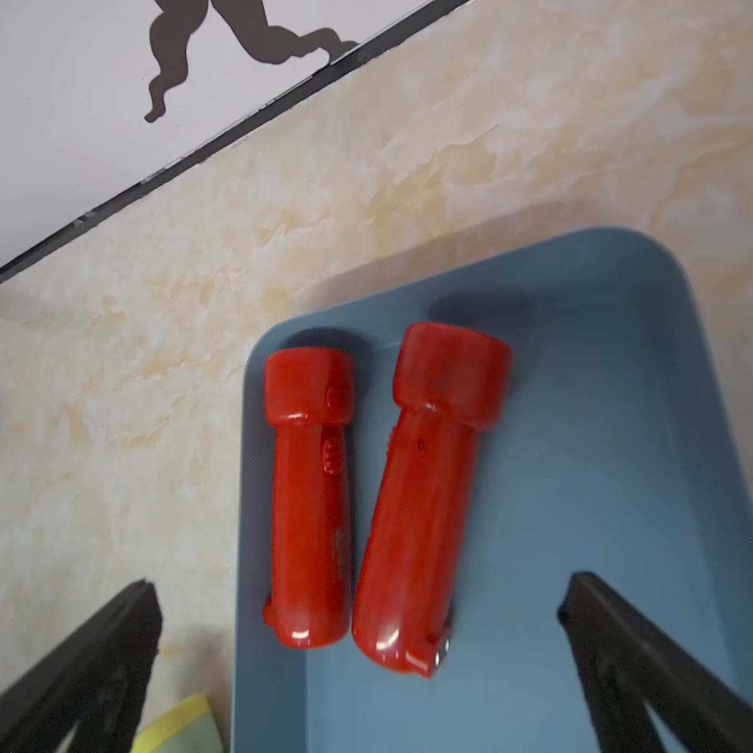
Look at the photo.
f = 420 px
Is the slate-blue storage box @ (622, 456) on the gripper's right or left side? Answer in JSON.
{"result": "right"}
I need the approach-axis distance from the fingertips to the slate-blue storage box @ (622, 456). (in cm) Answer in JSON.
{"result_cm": 6.6}
